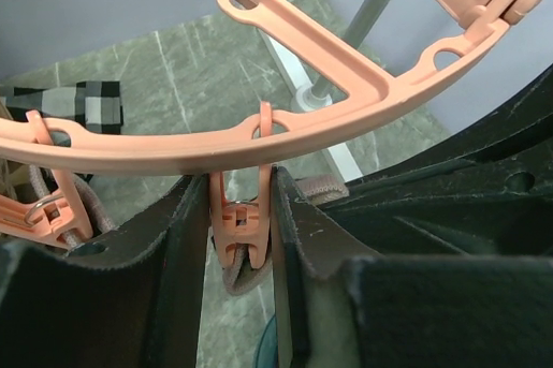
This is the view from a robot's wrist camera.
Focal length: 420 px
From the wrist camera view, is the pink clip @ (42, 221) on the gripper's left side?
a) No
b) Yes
b
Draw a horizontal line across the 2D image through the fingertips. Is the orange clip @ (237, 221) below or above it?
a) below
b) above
a
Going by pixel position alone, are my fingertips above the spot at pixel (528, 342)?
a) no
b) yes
b
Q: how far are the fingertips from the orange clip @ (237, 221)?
1.6 centimetres.
